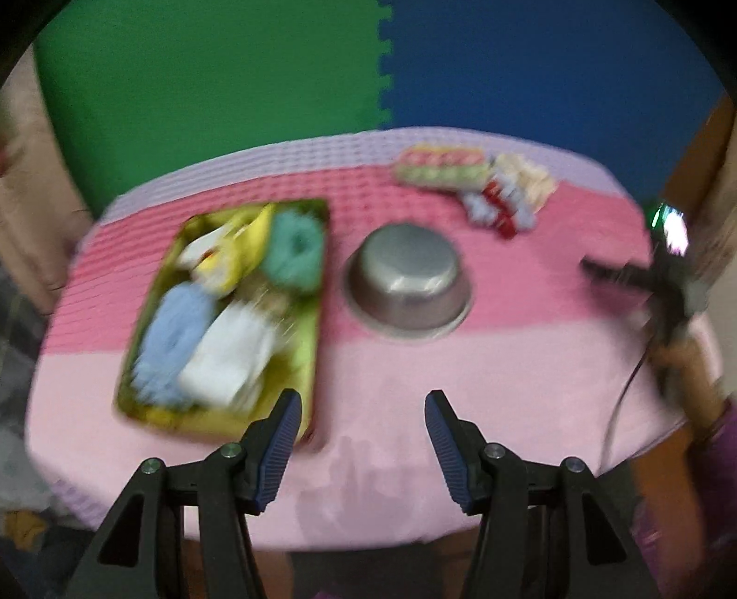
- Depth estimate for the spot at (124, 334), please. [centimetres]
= 24.2
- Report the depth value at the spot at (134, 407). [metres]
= 0.167
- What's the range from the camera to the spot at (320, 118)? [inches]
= 17.9
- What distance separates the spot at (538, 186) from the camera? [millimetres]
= 337
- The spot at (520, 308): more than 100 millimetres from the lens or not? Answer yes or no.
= Yes.
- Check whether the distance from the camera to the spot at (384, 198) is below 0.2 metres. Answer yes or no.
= No.
